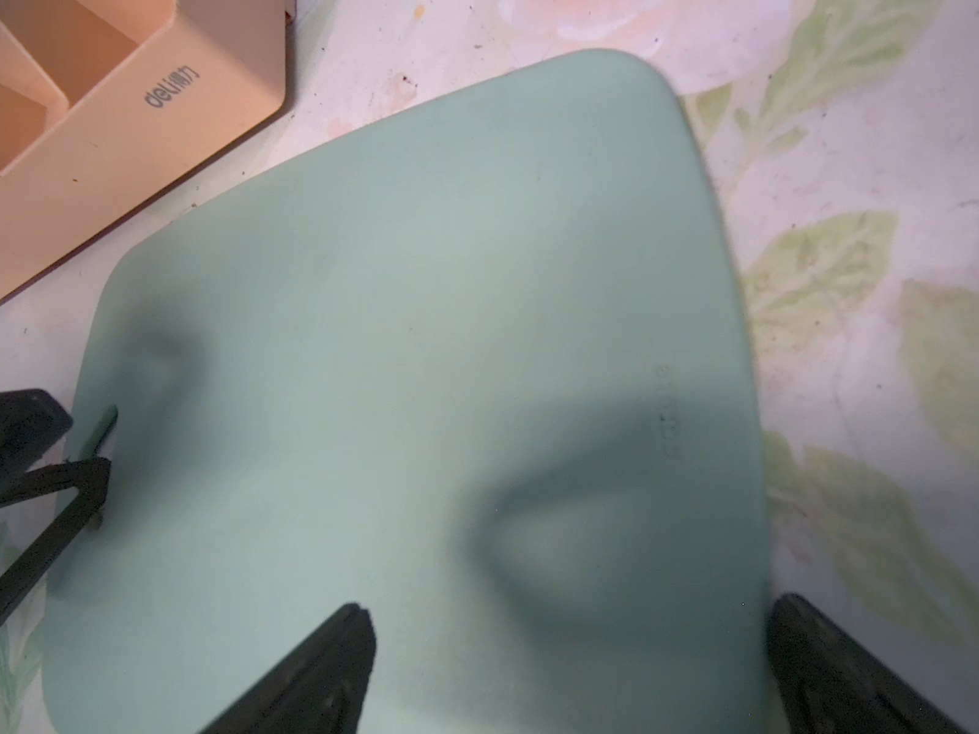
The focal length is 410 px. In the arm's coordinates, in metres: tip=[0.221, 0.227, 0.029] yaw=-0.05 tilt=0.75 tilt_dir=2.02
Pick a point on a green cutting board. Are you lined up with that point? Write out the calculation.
Green cutting board: pixel (420, 365)
Where the gripper would land, going straight down: (579, 585)
Offset right in the picture ≈ -0.056 m
Offset up in the picture ≈ 0.060 m
Picture right, in the arm's axes = (cos(yaw), sin(yaw)) = (cos(-0.05), sin(-0.05)) = (0.999, -0.050)
Picture up, in the arm's axes = (-sin(yaw), cos(yaw)) = (0.050, 0.999)
Move = offset right * picture right + offset up * picture up = -0.056 * (0.999, -0.050) + 0.060 * (0.050, 0.999) = (-0.053, 0.063) m
New position = tip + move = (0.221, 0.227) + (-0.053, 0.063) = (0.168, 0.290) m
Length of the move = sqrt((-0.053)^2 + 0.063^2) = 0.082 m
Lined up (within 0.02 m)? 0.082 >= 0.02, so no
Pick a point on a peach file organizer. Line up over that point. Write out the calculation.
Peach file organizer: pixel (110, 90)
Where the gripper would land, going straight down: (579, 585)
Offset right in the picture ≈ -0.197 m
Offset up in the picture ≈ 0.175 m
Picture right, in the arm's axes = (cos(yaw), sin(yaw)) = (cos(-0.05), sin(-0.05)) = (0.999, -0.050)
Picture up, in the arm's axes = (-sin(yaw), cos(yaw)) = (0.050, 0.999)
Move = offset right * picture right + offset up * picture up = -0.197 * (0.999, -0.050) + 0.175 * (0.050, 0.999) = (-0.188, 0.185) m
New position = tip + move = (0.221, 0.227) + (-0.188, 0.185) = (0.033, 0.412) m
Length of the move = sqrt((-0.188)^2 + 0.185^2) = 0.264 m
Lined up to begin with (within 0.02 m)? 0.264 >= 0.02, so no
